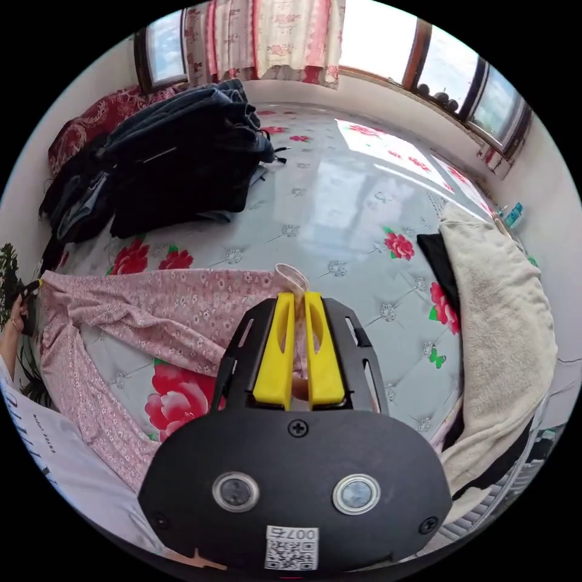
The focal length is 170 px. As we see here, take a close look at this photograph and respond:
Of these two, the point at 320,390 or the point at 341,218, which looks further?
the point at 341,218

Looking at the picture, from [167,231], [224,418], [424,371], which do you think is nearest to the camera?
[224,418]

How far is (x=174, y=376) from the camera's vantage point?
0.706 feet

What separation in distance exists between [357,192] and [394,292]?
28.5 centimetres

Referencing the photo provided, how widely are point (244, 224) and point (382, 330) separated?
0.327 metres

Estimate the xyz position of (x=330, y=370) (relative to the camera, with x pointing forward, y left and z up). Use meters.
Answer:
(0.067, -0.018, -0.031)

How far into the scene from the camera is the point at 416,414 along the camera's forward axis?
0.199 metres

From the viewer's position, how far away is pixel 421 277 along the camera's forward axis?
0.966 feet

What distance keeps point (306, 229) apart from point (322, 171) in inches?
9.95

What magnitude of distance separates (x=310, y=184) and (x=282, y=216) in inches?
5.64

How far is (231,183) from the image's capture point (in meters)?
0.259

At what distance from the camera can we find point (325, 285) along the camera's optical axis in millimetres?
278

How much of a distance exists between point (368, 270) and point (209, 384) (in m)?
0.329

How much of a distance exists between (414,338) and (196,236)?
46.4 cm

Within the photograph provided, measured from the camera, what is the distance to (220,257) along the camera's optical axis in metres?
0.292

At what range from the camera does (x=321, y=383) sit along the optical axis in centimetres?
6.3

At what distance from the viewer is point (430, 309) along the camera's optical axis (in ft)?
0.885

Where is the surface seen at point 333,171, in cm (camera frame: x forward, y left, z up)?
(40.9, -13.0, 36.5)

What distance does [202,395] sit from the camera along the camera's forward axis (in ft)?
0.685

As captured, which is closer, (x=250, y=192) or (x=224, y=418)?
(x=224, y=418)

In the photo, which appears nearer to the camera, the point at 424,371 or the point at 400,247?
the point at 424,371

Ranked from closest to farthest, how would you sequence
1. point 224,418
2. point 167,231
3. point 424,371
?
point 224,418 < point 424,371 < point 167,231

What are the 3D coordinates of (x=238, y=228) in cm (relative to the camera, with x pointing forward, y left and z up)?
(31.6, 10.1, 13.6)
